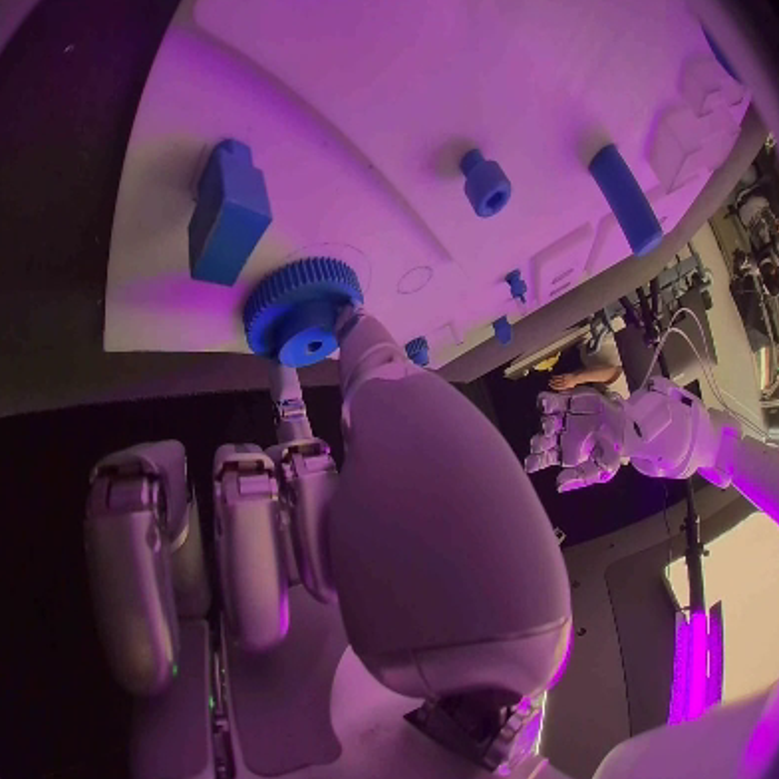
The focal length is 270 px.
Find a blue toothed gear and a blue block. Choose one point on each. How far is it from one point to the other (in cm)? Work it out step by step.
Blue toothed gear: at (293, 314), depth ≈ 11.7 cm
Blue block: at (233, 211), depth ≈ 4.7 cm
Difference across the image ≈ 0.4 cm
Depth difference = 11.7 - 4.7 = 7.0 cm
Straight-line distance = √(difference across the image² + depth difference²) = √(0.4² + 7.0²) = 7.0 cm
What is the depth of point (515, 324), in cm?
33.5
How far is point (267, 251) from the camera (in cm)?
9.2
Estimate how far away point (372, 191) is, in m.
0.084
